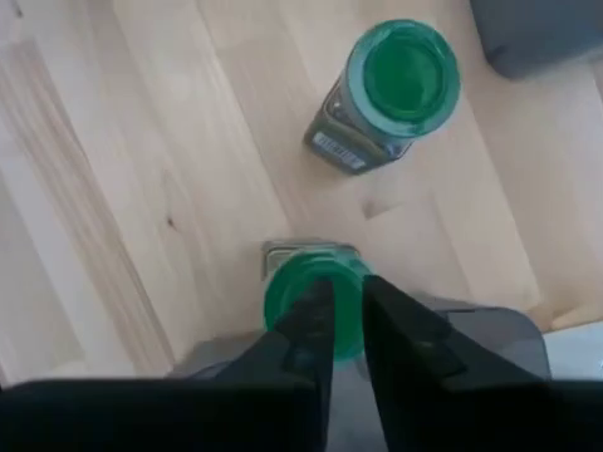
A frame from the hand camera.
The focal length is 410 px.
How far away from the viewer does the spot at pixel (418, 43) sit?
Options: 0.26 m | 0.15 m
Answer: 0.15 m
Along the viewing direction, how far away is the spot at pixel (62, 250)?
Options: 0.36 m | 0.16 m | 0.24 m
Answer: 0.24 m
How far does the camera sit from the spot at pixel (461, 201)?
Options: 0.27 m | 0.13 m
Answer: 0.27 m
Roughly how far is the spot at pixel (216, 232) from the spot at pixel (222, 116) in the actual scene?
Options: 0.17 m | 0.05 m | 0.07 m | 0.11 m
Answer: 0.07 m
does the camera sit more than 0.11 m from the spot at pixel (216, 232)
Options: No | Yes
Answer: Yes
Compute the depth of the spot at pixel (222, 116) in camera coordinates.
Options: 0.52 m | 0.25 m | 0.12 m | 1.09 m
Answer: 0.25 m
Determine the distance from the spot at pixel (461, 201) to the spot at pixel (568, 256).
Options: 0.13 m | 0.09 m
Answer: 0.09 m
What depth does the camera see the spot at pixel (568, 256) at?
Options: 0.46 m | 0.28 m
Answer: 0.28 m
